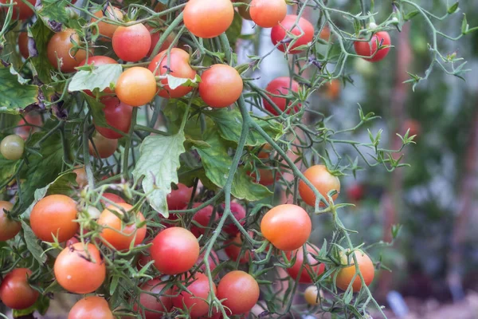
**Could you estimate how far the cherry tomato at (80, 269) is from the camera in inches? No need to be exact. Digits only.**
18

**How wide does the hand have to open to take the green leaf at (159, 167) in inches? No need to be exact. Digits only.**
1

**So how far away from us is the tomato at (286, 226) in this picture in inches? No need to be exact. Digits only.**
20

